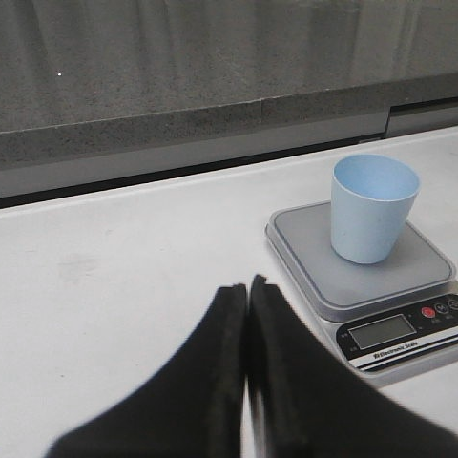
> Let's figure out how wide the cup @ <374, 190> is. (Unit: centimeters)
6.5 cm
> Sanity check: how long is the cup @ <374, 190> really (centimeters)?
10.0 cm
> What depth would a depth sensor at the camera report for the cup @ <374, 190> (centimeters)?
44.2 cm
